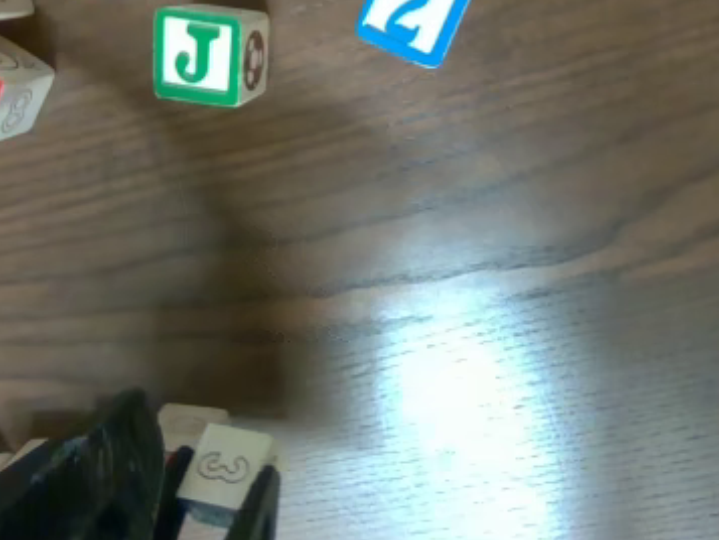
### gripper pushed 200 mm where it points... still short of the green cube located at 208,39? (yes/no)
No.

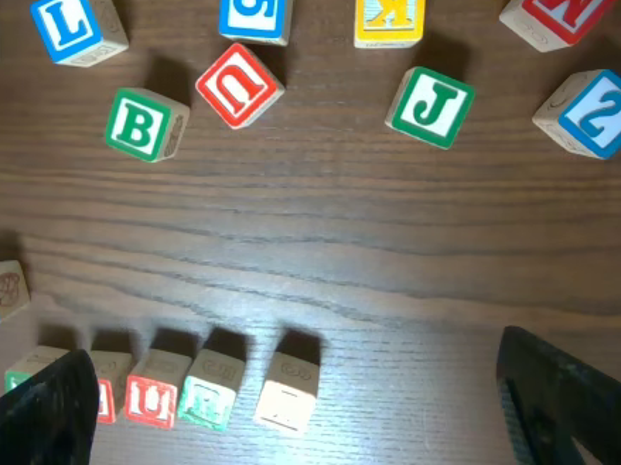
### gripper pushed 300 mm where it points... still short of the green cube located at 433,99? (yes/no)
No.

